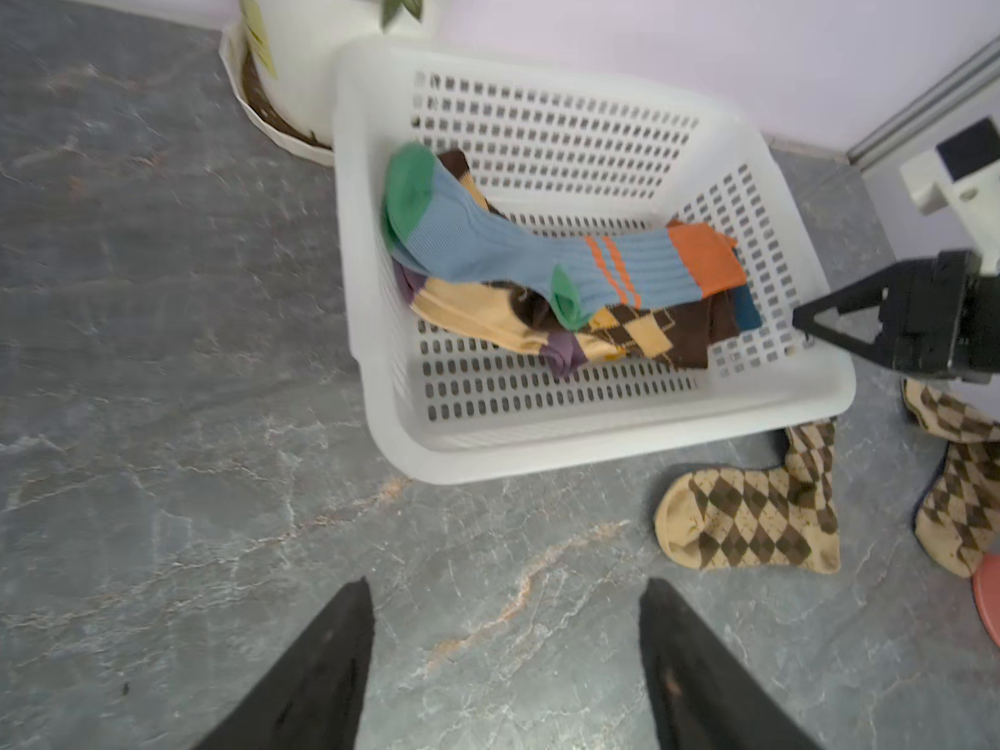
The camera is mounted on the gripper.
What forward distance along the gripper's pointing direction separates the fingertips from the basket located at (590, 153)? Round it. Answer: 0.33 m
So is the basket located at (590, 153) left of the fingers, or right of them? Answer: right
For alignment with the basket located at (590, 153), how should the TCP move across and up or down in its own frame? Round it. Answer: 0.08 m right; 0.08 m up
